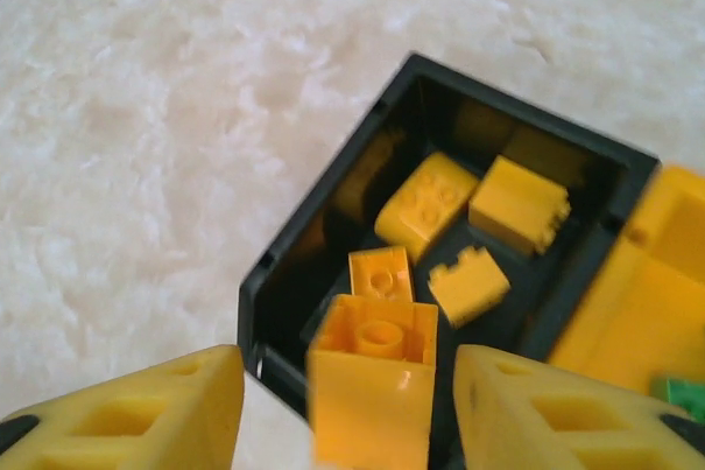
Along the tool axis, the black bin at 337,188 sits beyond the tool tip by 0.13 m.
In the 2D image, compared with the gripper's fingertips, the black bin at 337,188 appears higher.
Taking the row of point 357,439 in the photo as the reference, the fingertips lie above it.
